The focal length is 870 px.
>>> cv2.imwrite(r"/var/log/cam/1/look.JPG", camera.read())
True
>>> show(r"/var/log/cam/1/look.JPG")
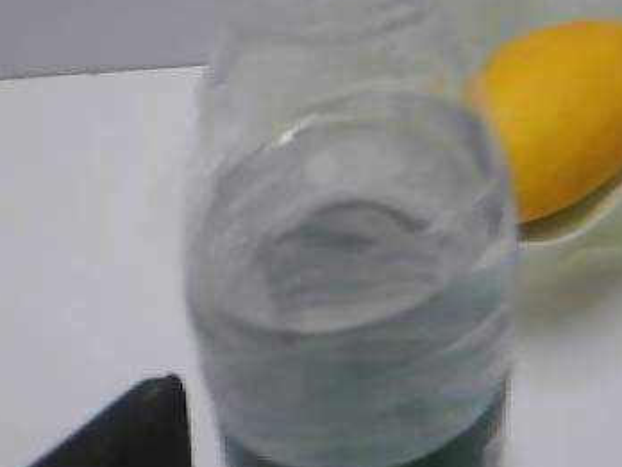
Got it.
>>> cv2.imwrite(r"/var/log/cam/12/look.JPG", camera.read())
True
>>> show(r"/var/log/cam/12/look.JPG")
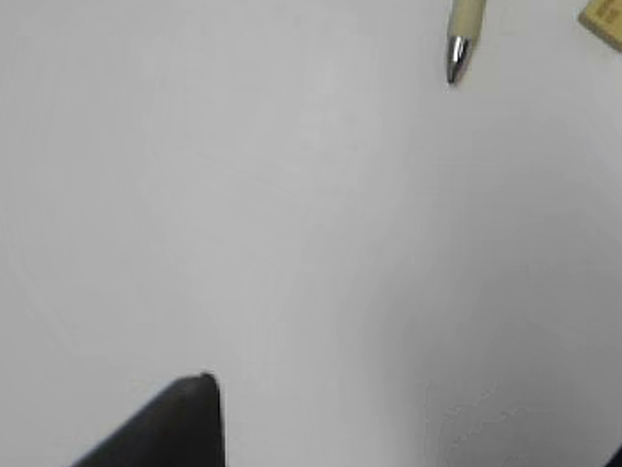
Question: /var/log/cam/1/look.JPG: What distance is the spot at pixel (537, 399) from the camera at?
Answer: 27.1 centimeters.

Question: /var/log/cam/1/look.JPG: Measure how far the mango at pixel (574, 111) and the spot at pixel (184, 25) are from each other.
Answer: 20.0 centimeters.

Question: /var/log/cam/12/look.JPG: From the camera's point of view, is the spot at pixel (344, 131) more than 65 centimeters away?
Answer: No.

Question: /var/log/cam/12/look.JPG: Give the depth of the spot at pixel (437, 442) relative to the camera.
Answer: 29.5 centimeters.

